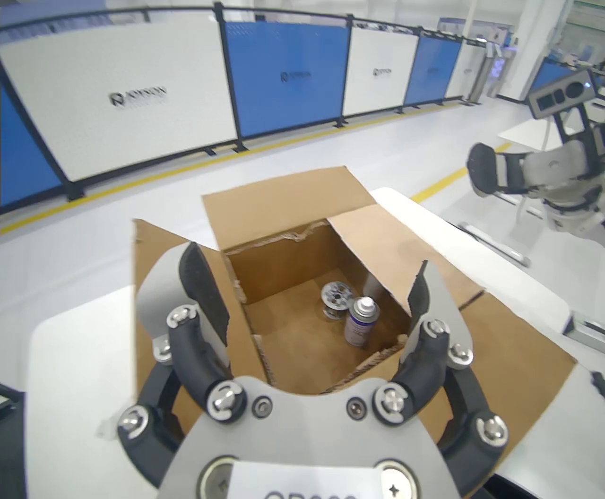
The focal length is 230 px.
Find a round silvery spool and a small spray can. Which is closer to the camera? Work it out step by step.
Round silvery spool: at (335, 298), depth ≈ 40.2 cm
Small spray can: at (360, 321), depth ≈ 33.1 cm
Compare the depths: 33.1 < 40.2
Closer to the camera: small spray can
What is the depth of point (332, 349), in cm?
39.1
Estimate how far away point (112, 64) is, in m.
1.431
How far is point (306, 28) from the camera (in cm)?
200.6
